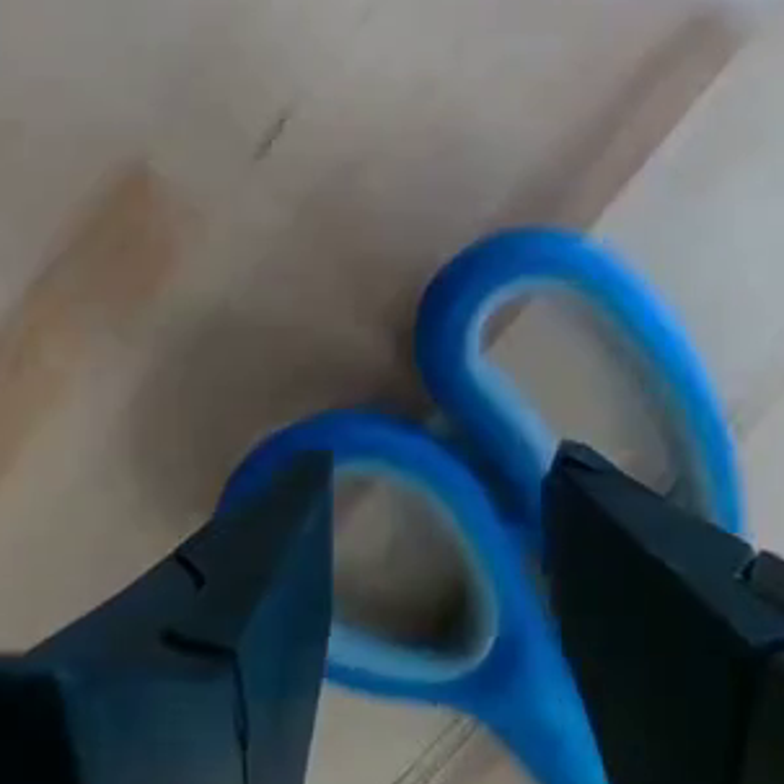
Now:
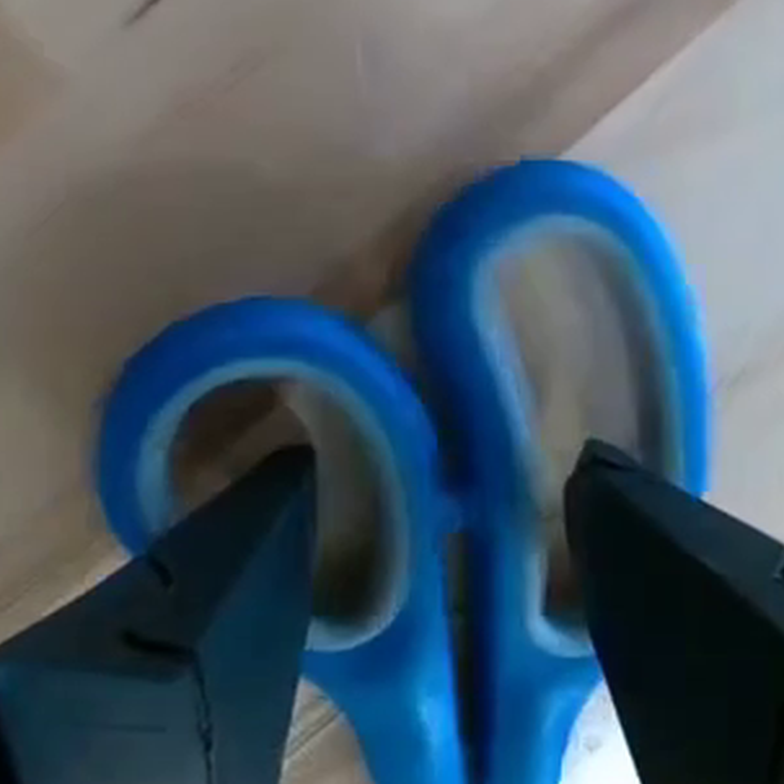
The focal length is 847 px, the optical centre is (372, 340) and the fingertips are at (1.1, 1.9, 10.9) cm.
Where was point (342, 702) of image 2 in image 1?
[480, 715]
